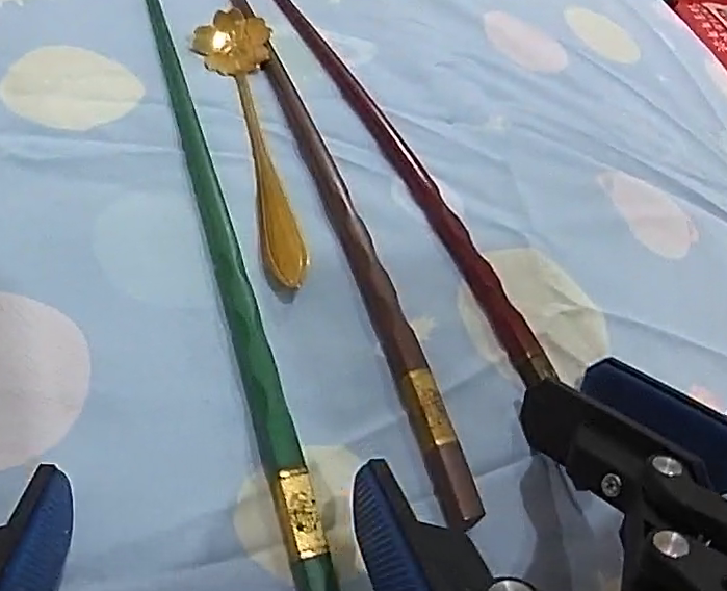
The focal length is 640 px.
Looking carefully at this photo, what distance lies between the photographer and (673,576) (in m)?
0.088

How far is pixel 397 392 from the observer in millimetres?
158

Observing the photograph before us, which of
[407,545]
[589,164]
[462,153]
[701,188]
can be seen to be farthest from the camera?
[701,188]

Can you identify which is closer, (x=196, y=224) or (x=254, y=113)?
(x=196, y=224)

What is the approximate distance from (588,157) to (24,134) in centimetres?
21.2

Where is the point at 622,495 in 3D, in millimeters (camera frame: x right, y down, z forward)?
(58, 41, 125)

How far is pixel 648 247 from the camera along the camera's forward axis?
0.231m

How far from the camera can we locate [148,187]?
0.171 meters

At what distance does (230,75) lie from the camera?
0.693 feet

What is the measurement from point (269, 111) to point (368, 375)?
0.098 metres

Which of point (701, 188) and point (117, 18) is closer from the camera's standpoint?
point (117, 18)

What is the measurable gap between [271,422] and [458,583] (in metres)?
0.068

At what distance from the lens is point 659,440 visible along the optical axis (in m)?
0.131

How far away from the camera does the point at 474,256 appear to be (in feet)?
0.630

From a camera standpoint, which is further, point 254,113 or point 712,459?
point 254,113

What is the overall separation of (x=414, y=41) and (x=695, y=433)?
192mm

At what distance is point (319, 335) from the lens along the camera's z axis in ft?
0.527

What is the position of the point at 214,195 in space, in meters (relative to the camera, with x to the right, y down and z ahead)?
(-0.041, -0.028, 0.173)

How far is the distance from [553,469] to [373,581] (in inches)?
2.83

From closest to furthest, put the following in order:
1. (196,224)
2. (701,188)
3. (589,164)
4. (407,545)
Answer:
(407,545), (196,224), (589,164), (701,188)

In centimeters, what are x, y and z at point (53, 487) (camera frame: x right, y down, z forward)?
(-5.3, 3.4, 9.8)

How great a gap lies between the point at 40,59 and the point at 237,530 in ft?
0.553

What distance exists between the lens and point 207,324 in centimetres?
15.2
